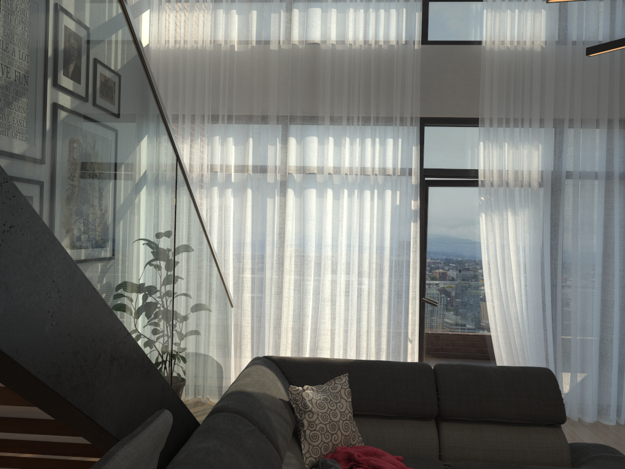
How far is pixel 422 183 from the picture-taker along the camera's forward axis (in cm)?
467

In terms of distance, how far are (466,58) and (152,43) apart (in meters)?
2.66

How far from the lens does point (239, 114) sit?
4.51 metres

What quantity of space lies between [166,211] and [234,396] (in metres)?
0.88

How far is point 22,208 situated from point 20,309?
0.19m

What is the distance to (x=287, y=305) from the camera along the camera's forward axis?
4608mm

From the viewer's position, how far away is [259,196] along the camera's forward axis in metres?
4.63

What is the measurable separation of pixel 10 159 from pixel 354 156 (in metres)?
3.60

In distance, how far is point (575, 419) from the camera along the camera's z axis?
434 centimetres

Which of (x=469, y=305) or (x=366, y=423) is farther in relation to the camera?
(x=469, y=305)

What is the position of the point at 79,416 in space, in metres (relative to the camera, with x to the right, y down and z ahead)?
(-0.56, 0.44, 1.31)

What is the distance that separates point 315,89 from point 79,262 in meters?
3.63

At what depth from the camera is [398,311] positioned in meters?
4.46

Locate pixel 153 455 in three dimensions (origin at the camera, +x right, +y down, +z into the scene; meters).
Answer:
(-0.40, 0.56, 1.38)

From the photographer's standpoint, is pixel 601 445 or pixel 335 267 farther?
pixel 335 267

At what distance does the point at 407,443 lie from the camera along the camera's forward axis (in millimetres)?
2749

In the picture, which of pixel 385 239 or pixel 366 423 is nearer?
pixel 366 423

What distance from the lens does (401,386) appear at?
287 cm

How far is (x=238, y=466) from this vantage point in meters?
1.76

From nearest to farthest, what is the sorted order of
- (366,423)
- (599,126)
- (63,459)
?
(63,459) → (366,423) → (599,126)

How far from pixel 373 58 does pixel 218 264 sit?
101 inches

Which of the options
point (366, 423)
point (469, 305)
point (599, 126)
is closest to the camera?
point (366, 423)

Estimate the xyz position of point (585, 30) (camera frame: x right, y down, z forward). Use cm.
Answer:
(223, -167, 442)
